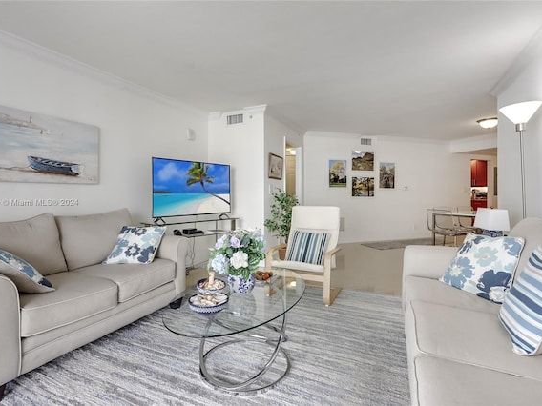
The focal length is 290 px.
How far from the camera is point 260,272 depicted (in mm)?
2234

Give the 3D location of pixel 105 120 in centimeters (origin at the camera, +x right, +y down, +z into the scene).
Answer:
(-185, -92, 316)

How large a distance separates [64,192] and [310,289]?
2.76 meters

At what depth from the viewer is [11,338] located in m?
1.48

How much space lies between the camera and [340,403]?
59.3 inches

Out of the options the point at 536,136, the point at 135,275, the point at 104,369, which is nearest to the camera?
the point at 104,369

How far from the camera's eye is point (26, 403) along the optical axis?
1.47 metres

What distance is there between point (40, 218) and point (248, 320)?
1991 mm

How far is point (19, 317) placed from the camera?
1.52 meters

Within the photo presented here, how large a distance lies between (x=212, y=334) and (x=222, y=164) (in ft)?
10.8

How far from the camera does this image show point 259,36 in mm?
2430

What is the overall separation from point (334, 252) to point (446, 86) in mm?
2588

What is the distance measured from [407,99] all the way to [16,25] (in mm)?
4392

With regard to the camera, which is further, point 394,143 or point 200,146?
point 394,143

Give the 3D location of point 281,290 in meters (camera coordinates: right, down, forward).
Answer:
(0.07, 0.61, 2.03)

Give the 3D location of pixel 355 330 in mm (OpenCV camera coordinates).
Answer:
(669, 1015, 2323)

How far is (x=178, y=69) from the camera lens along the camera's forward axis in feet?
9.94

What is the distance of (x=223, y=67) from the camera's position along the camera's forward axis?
9.84 ft

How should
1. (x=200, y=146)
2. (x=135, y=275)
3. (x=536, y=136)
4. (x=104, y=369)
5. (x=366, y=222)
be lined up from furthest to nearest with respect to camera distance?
1. (x=366, y=222)
2. (x=200, y=146)
3. (x=536, y=136)
4. (x=135, y=275)
5. (x=104, y=369)

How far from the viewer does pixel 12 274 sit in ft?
5.40

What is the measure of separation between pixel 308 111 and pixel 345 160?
232 cm

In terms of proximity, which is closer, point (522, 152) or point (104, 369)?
point (104, 369)

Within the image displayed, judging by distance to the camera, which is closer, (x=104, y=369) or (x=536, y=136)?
(x=104, y=369)
